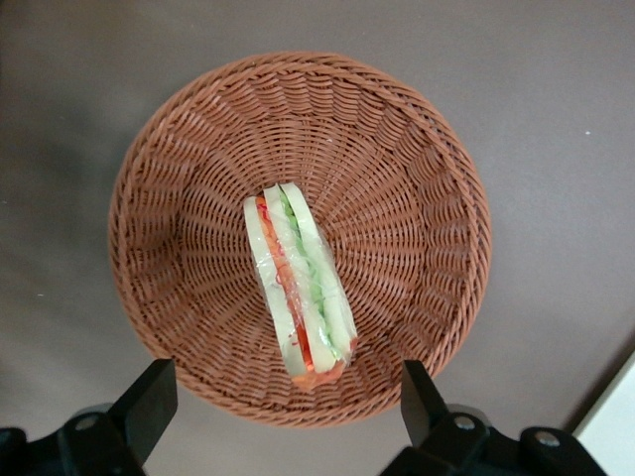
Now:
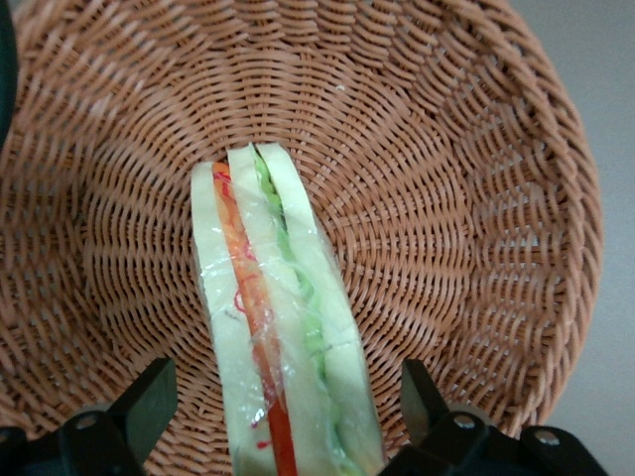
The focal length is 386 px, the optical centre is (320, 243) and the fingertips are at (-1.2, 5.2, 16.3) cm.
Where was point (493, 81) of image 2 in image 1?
[417, 136]
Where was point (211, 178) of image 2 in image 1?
[256, 208]
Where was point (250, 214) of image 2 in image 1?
[280, 229]
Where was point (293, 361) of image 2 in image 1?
[307, 306]
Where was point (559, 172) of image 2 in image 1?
[460, 190]
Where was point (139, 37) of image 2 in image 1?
[205, 126]
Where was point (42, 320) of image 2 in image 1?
[165, 297]
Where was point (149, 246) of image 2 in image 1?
[220, 248]
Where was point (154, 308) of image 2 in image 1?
[227, 286]
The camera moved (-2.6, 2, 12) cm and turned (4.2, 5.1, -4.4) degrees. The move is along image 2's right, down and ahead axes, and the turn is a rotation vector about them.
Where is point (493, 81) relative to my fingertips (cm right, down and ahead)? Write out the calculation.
Match in image 1: (417, 136)
Lens distortion: small
With the camera's turn undone = (417, 136) rotated by (-4.2, -5.1, 4.4) degrees = (386, 174)
Parallax in x = 386 − 493 = -107 px
Pixels from centre = 386 − 320 = 66 px
Depth = (focal length × move right − pixels from centre × move ahead) ÷ parallax = (386 × (-2.6) − 66 × 12) ÷ (-107) = (-1003.6 − 792) ÷ (-107) = -1795.6 ÷ (-107) = 16.8 cm
Right of the camera = (x − centre x) × depth ÷ focal length = (493 − 320) × 16.8 ÷ 386 = 7.5 cm
Down from the camera = (y − centre y) × depth ÷ focal length = (81 − 243) × 16.8 ÷ 386 = -7.1 cm
From the fingertips = (right, down, depth) − fingertips = (7.5, -7.1, 16.8) − (-1.2, 5.2, 16.3) = (8.7, -12.3, 0.5) cm
If I closed now, would that point be between the fingertips? no
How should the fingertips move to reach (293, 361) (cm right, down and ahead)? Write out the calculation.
Match in image 1: (307, 306)
Lens distortion: small, but the parallax is too slight for a reliable depth
Estimated depth ≈ 12.5 cm
Right of the camera = (x − centre x) × depth ÷ focal length = (293 − 320) × 12.5 ÷ 386 = -0.9 cm
Down from the camera = (y − centre y) × depth ÷ focal length = (361 − 243) × 12.5 ÷ 386 = 3.8 cm
From the fingertips = (right, down, depth) − fingertips = (-0.9, 3.8, 12.5) − (-1.2, 5.2, 16.3) = (0.3, -1.4, -3.8) cm
If I closed now, would that point be between the fingertips? no
